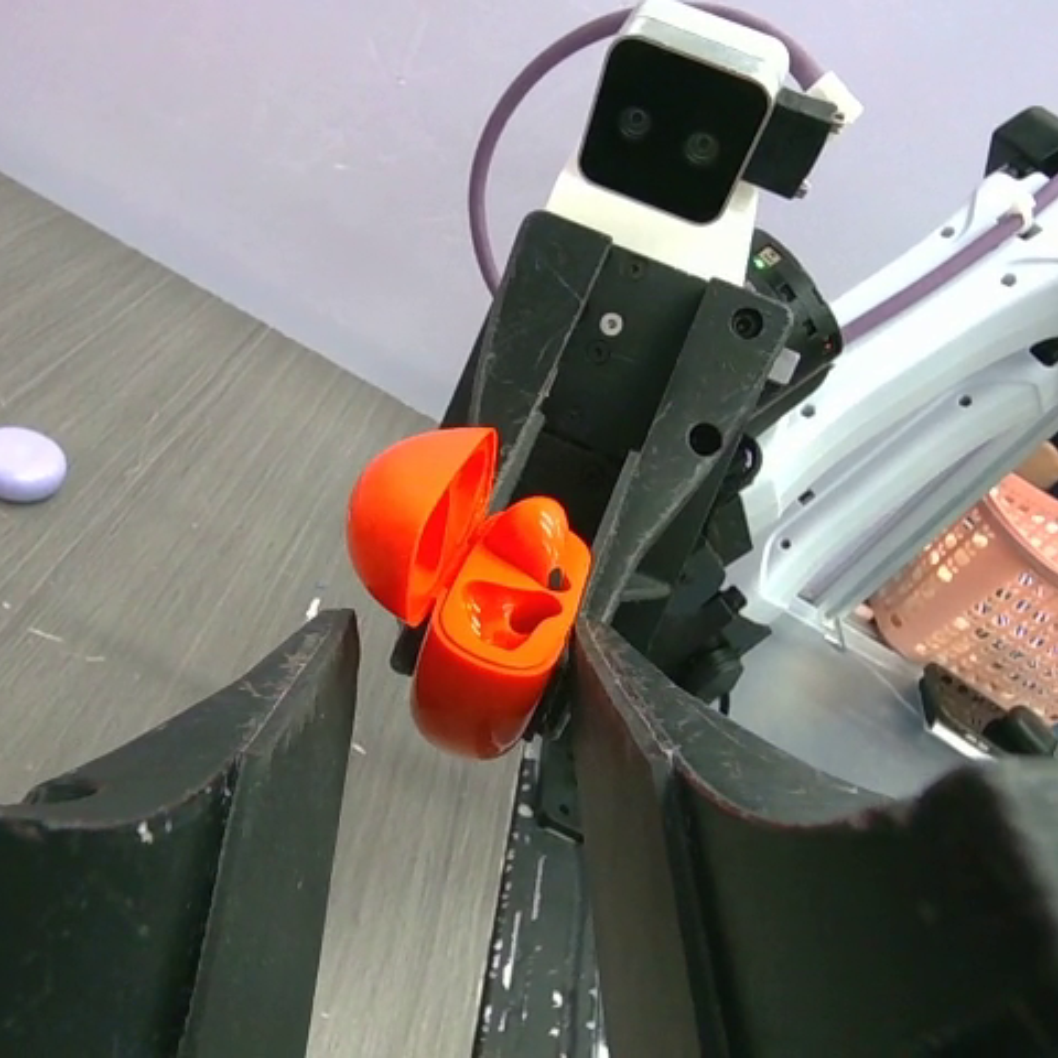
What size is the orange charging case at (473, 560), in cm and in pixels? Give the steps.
Physical span ≈ 4.5 cm
Edges: (423, 434), (533, 713)
Span in pixels = √((533 − 423)² + (713 − 434)²) = 300 px
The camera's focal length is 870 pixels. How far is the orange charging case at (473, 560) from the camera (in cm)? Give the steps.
Distance from the camera = focal length × physical span ÷ span in pixels = 870 × 4.5 ÷ 300 = 13.1 cm
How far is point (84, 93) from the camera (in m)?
0.690
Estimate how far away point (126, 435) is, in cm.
55.5
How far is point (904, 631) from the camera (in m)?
0.851
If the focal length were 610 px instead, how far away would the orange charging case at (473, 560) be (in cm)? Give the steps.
Distance from the camera = focal length × physical span ÷ span in pixels = 610 × 4.5 ÷ 300 = 9.2 cm
